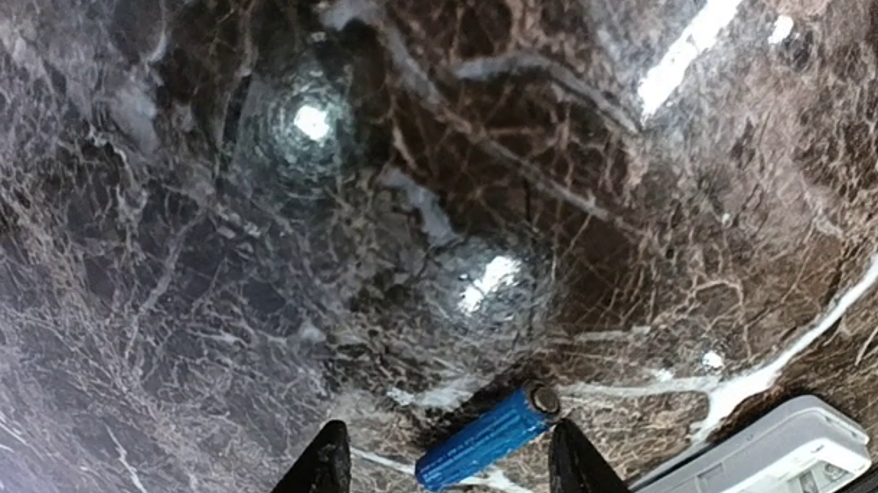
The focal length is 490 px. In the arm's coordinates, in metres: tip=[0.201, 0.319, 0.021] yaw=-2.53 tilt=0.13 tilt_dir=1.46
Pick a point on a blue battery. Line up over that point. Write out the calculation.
Blue battery: pixel (529, 411)
Spot straight below the gripper: (452, 411)
Gap right in the image ≈ 0.015 m
Gap up in the image ≈ 0.010 m
Image right, in the arm's axes = (cos(yaw), sin(yaw)) = (cos(-2.53), sin(-2.53)) = (-0.819, -0.574)
Image up, in the arm's axes = (-sin(yaw), cos(yaw)) = (0.574, -0.819)
Move = gap right × image right + gap up × image up = 0.015 × (-0.819, -0.574) + 0.010 × (0.574, -0.819) = (-0.007, -0.017) m
Goal = tip + move = (0.201, 0.319) + (-0.007, -0.017) = (0.194, 0.302) m
Distance to move = √((-0.007)² + (-0.017)²) = 0.018 m
Lined up before moving (within 0.02 m)? 0.018 < 0.02, so yes
